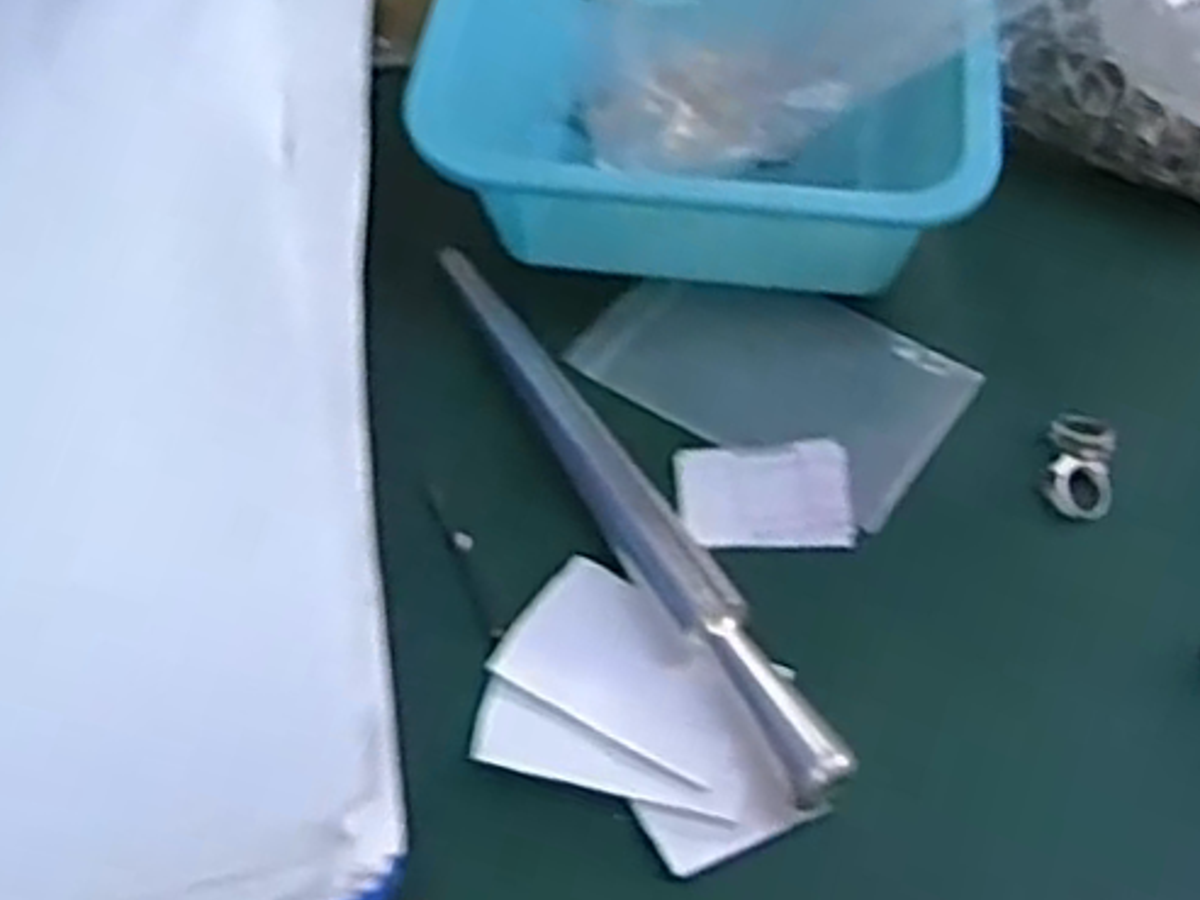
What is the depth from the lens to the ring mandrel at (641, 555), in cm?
45.5
